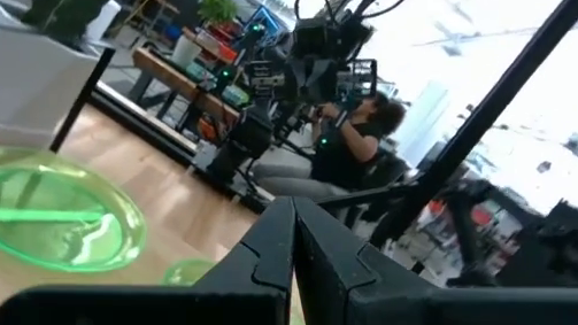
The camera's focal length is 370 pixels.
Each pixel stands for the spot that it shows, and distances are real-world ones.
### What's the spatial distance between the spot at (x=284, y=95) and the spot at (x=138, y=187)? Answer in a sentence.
The spot at (x=284, y=95) and the spot at (x=138, y=187) are 26.3 cm apart.

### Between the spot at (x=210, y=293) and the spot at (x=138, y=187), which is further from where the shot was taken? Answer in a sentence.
Seen from the camera, of the spot at (x=138, y=187) and the spot at (x=210, y=293) the further one is the spot at (x=138, y=187).

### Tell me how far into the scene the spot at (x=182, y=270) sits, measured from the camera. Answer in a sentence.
By my estimate, the spot at (x=182, y=270) is 35.8 cm from the camera.

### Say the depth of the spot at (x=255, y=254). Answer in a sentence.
The camera sees the spot at (x=255, y=254) at a depth of 6.9 cm.

